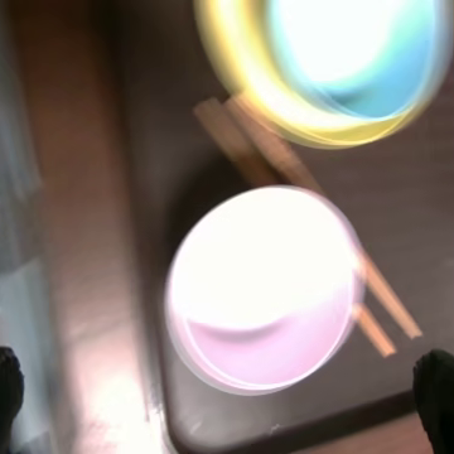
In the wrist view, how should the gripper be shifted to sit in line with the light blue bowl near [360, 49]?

Right: 10.6 centimeters, up: 5.8 centimeters

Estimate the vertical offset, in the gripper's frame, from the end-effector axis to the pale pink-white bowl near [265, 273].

Down: 7.7 centimeters

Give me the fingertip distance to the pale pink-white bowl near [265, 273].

~18.5 centimeters

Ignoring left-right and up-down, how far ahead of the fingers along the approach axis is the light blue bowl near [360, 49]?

~25.2 centimeters

